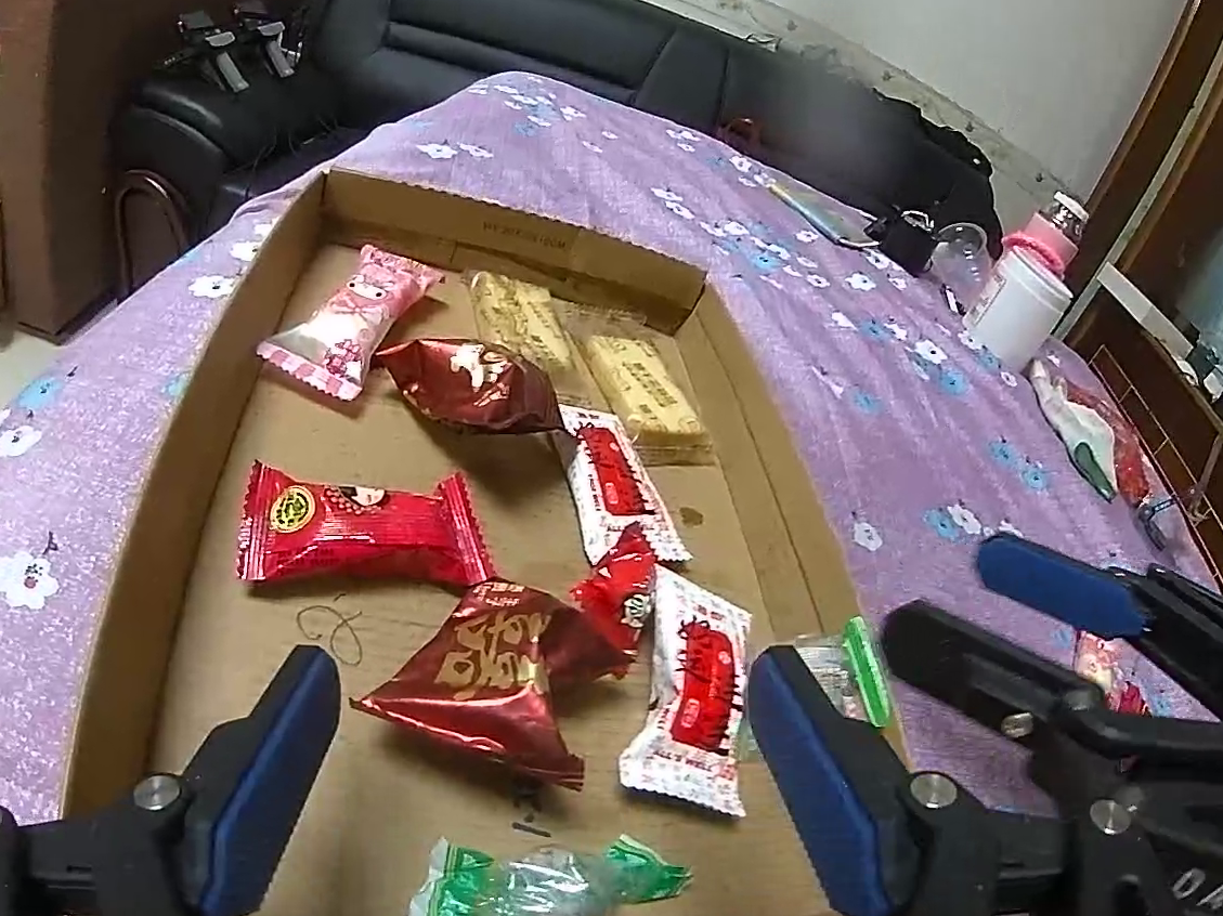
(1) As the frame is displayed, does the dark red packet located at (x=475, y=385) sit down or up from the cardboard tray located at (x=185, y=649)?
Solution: up
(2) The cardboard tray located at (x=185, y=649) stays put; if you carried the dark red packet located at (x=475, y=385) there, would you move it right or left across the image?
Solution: left
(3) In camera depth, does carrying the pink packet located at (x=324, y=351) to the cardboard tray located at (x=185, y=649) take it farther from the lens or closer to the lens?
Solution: closer
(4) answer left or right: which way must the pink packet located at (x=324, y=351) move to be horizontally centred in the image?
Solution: right
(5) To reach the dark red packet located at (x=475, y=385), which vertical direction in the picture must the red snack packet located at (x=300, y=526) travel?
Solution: up
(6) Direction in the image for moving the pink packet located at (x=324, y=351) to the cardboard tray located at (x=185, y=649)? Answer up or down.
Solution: down
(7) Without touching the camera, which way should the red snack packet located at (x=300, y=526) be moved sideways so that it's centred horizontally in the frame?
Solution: right
